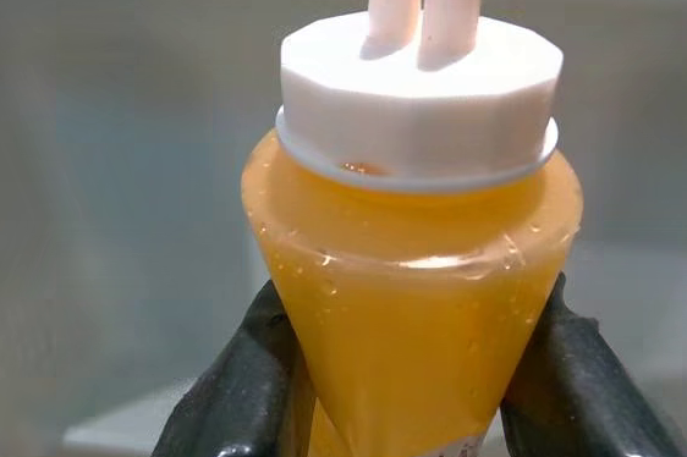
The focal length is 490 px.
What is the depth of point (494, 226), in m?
0.06
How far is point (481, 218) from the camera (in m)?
0.06
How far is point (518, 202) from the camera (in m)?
0.06
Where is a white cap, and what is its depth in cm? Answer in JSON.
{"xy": [418, 98], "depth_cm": 5.3}
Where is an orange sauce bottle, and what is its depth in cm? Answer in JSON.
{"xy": [412, 315], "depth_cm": 5.7}
